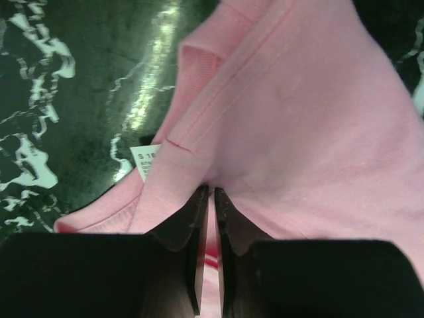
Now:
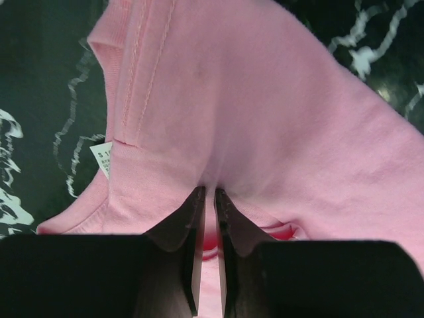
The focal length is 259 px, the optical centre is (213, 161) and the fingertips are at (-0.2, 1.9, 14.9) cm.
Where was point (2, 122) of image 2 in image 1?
[52, 56]
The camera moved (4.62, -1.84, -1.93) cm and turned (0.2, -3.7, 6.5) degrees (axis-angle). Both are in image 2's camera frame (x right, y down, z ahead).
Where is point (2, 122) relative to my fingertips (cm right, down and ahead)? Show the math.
Match in image 1: (52, 56)
Lens distortion: small
With the camera's turn undone = (52, 56) rotated by (-0.2, 3.7, -6.5) degrees = (64, 78)
Disparity in x = 64 - 2 = 62 px
Pixels from centre = 64 - 213 = -149 px
Depth = (focal length × move right - pixels from centre × move ahead) / disparity = (259 × 4.62 - (-149) × (-1.93)) / 62 = (1196.58 - 287.57) / 62 = 909.01 / 62 = 14.7 cm
Right of the camera = (x - centre x) × depth / focal length = (2 - 213) × 14.7 / 259 = -12.0 cm
Down from the camera = (y - centre y) × depth / focal length = (122 - 161) × 14.7 / 259 = -2.2 cm
From the fingertips = (right, down, depth) - fingertips = (-12.0, -2.2, 14.7) - (-0.2, 1.9, 14.9) = (-11.8, -4.1, -0.2) cm
Between the fingers? no
